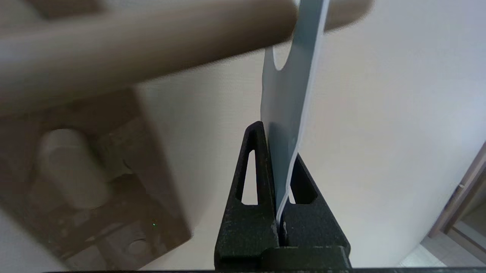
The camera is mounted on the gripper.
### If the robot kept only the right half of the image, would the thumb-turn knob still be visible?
No

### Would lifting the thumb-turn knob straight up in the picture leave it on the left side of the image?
Yes

